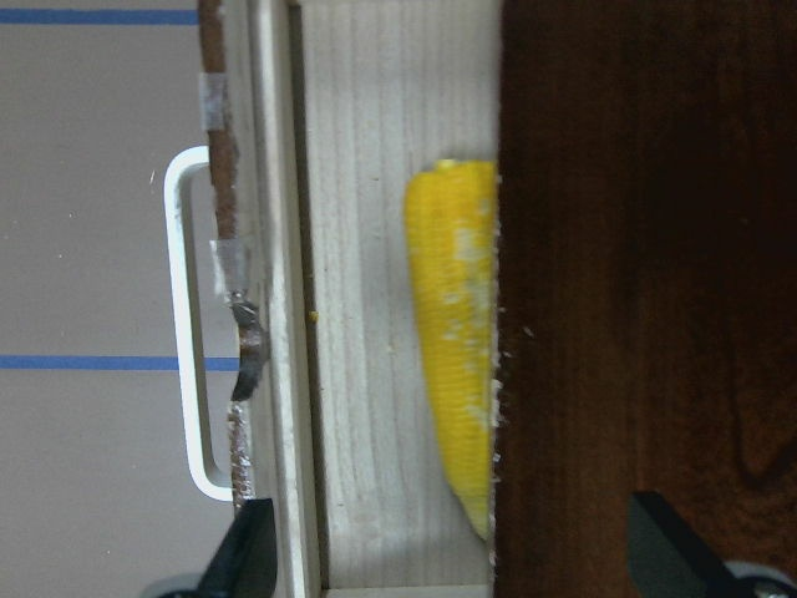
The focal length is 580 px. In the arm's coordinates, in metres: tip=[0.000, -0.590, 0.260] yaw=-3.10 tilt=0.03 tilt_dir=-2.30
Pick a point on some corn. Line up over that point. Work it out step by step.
Corn: pixel (450, 202)
Where the gripper would land: (423, 391)
Gap right in the picture ≈ 0.013 m
Gap up in the picture ≈ 0.092 m
Picture right, in the arm's axes = (cos(yaw), sin(yaw)) = (cos(-3.10), sin(-3.10)) = (-0.999, -0.042)
Picture up, in the arm's axes = (-sin(yaw), cos(yaw)) = (0.042, -0.999)
Move = gap right × picture right + gap up × picture up = 0.013 × (-0.999, -0.042) + 0.092 × (0.042, -0.999) = (-0.009, -0.092) m
Goal = tip + move = (0.000, -0.590) + (-0.009, -0.092) = (-0.009, -0.682) m
Length of the move = √((-0.009)² + (-0.092)²) = 0.092 m
Lined up to begin with (within 0.02 m)? 0.092 ≥ 0.02, so no
